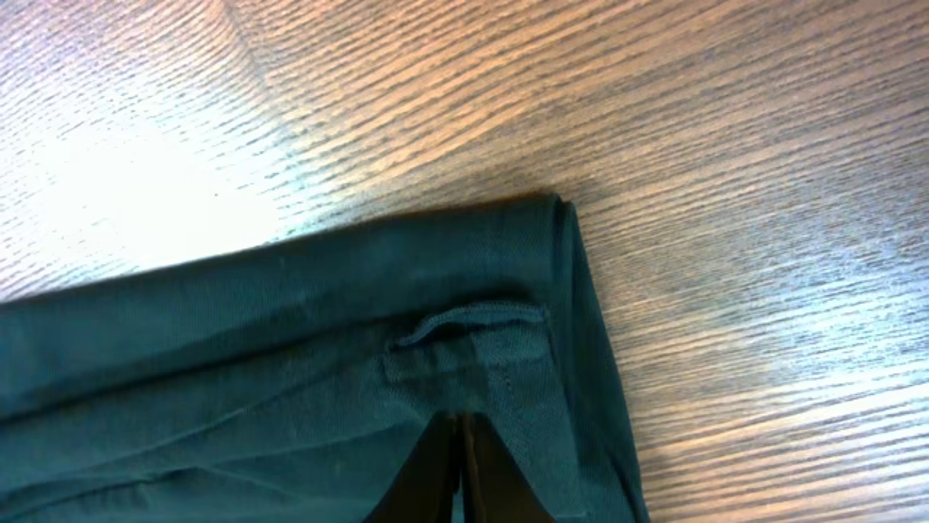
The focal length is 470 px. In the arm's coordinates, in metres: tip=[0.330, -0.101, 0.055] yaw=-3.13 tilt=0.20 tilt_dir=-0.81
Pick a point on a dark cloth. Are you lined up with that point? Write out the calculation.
Dark cloth: pixel (227, 384)
Spot straight below the gripper: (485, 320)
Offset right in the image ≈ -0.096 m
Offset up in the image ≈ -0.034 m
Image right, in the arm's axes = (cos(yaw), sin(yaw)) = (cos(-3.13), sin(-3.13)) = (-1.000, -0.012)
Image up, in the arm's axes = (-sin(yaw), cos(yaw)) = (0.012, -1.000)
Move = offset right * image right + offset up * image up = -0.096 * (-1.000, -0.012) + (-0.034) * (0.012, -1.000) = (0.096, 0.035) m
Target = tip + move = (0.330, -0.101) + (0.096, 0.035) = (0.426, -0.066) m
Length of the move = sqrt(0.096^2 + 0.035^2) = 0.102 m
Lined up (within 0.02 m)? 0.102 >= 0.02, so no
